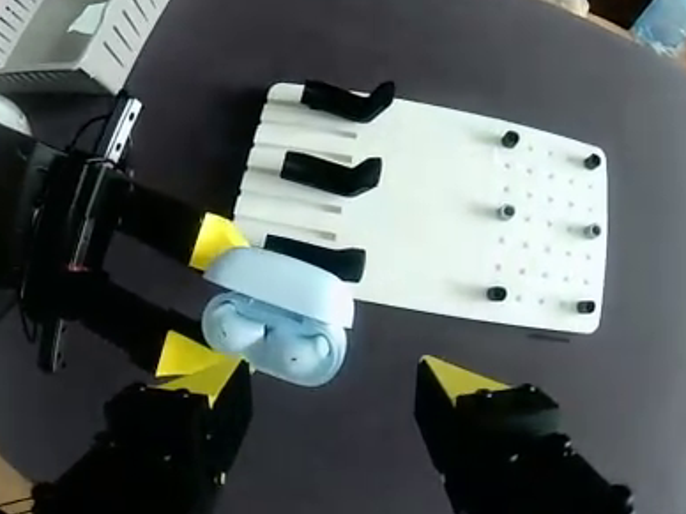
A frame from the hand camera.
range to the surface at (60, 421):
26.3 cm
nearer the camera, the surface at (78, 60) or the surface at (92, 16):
the surface at (78, 60)
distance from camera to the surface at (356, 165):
27.1 cm
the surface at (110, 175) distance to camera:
12.9 cm
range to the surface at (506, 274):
25.6 cm
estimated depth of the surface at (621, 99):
27.4 cm
